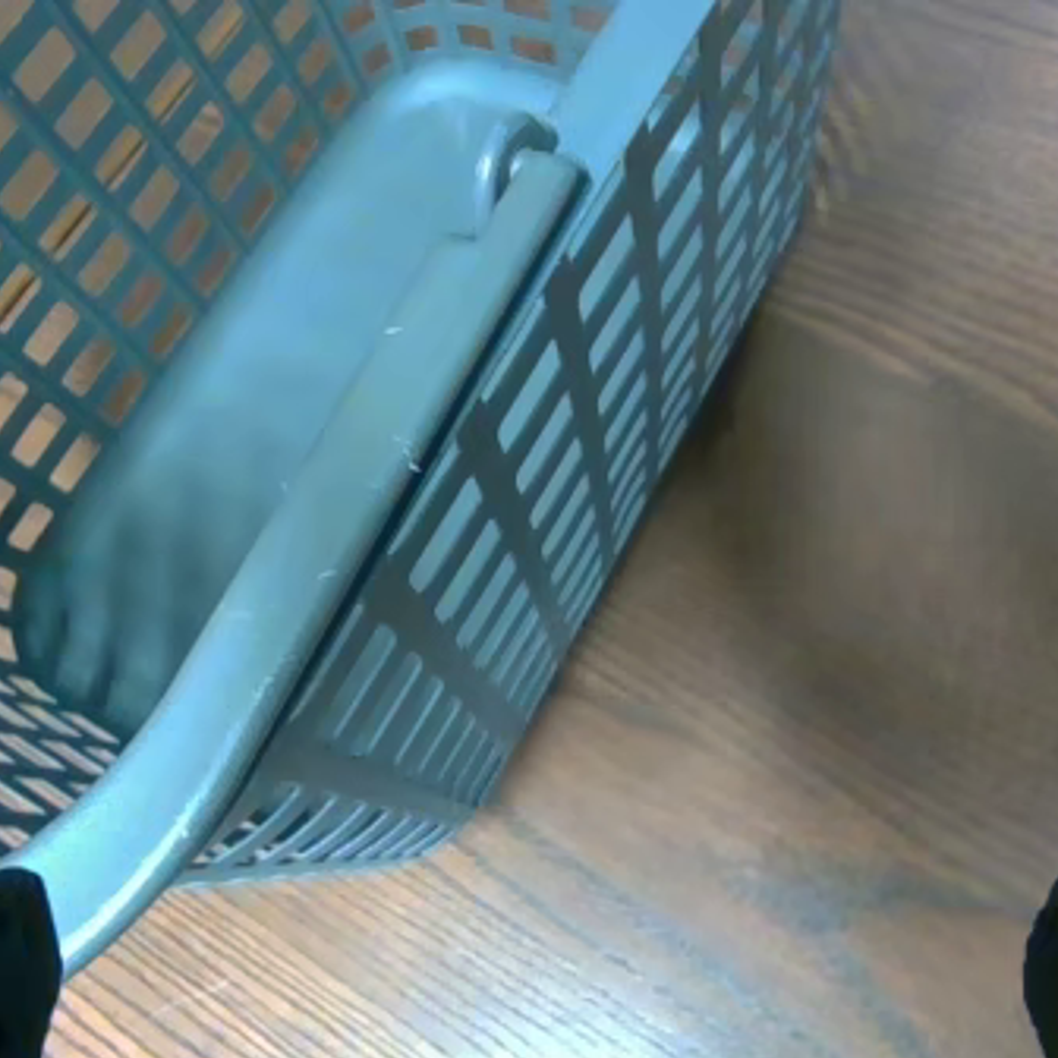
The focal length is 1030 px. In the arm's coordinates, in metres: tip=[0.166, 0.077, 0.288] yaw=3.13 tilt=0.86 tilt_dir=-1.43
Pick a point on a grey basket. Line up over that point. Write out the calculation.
Grey basket: pixel (124, 341)
Spot straight below the gripper: (679, 976)
Offset right in the image ≈ -0.224 m
Offset up in the image ≈ 0.254 m
Image right, in the arm's axes = (cos(yaw), sin(yaw)) = (cos(3.13), sin(3.13)) = (-1.000, 0.012)
Image up, in the arm's axes = (-sin(yaw), cos(yaw)) = (-0.012, -1.000)
Move = offset right × image right + offset up × image up = -0.224 × (-1.000, 0.012) + 0.254 × (-0.012, -1.000) = (0.221, -0.257) m
Goal = tip + move = (0.166, 0.077) + (0.221, -0.257) = (0.387, -0.180) m
Length of the move = √(0.221² + (-0.257)²) = 0.339 m
Lined up before moving (within 0.02 m)? 0.339 ≥ 0.02, so no
